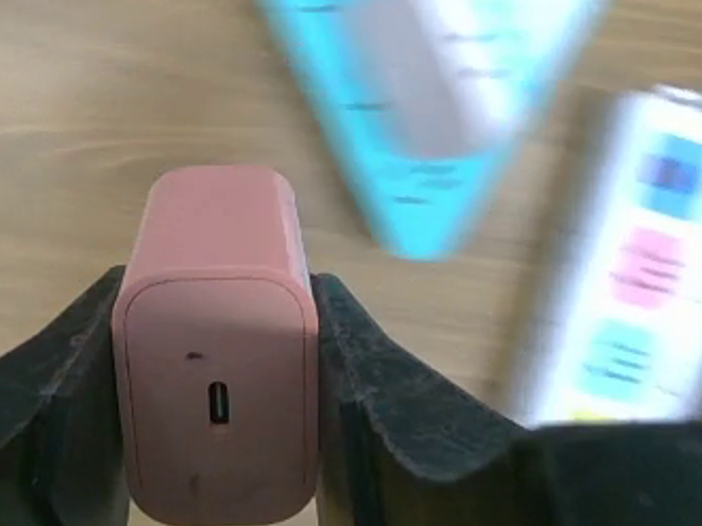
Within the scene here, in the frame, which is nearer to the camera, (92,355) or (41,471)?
(41,471)

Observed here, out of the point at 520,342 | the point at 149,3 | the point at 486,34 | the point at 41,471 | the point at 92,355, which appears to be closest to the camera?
the point at 41,471

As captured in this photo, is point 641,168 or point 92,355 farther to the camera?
point 641,168

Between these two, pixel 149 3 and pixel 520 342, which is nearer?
pixel 149 3

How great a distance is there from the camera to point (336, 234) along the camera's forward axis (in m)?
0.364

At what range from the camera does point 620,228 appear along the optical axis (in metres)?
0.367

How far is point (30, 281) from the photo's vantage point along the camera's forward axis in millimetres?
333

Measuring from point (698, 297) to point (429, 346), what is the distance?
0.120 m

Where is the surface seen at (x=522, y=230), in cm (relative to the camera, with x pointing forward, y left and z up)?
(38.8, -7.7, 1.6)

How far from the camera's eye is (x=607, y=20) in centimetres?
38.1

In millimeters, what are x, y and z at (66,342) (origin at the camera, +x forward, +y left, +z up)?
(103, 36, -10)

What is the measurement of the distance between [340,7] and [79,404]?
0.817ft

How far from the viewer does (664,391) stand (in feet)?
1.266

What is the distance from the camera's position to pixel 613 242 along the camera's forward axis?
0.367m

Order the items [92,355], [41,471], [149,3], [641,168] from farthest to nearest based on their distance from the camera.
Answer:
[641,168] > [149,3] > [92,355] > [41,471]

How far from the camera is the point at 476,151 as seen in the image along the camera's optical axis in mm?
286

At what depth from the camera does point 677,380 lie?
1.270ft

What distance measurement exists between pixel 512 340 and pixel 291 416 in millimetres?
291

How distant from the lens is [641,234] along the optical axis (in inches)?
14.58

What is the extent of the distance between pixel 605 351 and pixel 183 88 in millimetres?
213

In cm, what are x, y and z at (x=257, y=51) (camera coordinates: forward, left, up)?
(34.0, 3.9, 8.8)

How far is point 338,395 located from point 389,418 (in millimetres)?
11
